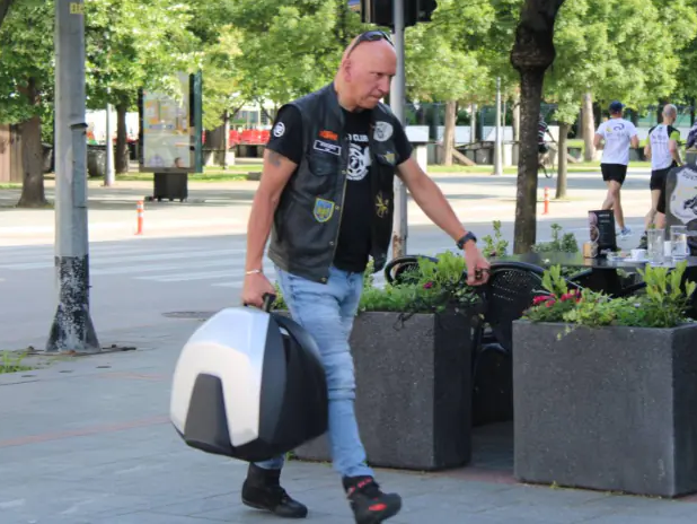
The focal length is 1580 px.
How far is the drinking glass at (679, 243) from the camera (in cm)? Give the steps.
Endpoints: (678, 225), (681, 260)
Real size ≈ 19.4 cm
Apparent size = sqrt((681 - 678)^2 + (260 - 225)^2) = 35 px
Distance from the camera = focal length * real size / apparent size = 1580 * 19.4 / 35 = 875.8 cm
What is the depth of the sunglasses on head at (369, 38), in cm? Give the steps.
Endpoints: (343, 54), (392, 41)
Real size ≈ 19.9 cm
Apparent size = sqrt((392 - 343)^2 + (54 - 41)^2) = 51 px
Distance from the camera = focal length * real size / apparent size = 1580 * 19.9 / 51 = 616.5 cm
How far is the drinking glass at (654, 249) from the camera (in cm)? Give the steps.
Endpoints: (656, 228), (655, 265)
Real size ≈ 20.1 cm
Apparent size = sqrt((656 - 655)^2 + (265 - 228)^2) = 37 px
Distance from the camera = focal length * real size / apparent size = 1580 * 20.1 / 37 = 858.3 cm
